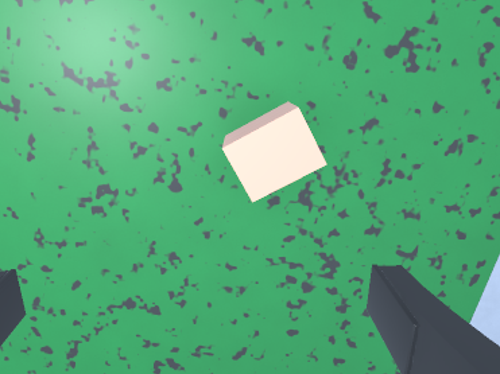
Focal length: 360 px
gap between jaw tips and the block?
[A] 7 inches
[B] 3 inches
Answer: B
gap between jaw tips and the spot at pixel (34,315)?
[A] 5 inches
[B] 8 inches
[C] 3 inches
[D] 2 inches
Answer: B
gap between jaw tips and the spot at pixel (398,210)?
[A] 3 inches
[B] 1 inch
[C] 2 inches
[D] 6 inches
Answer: D
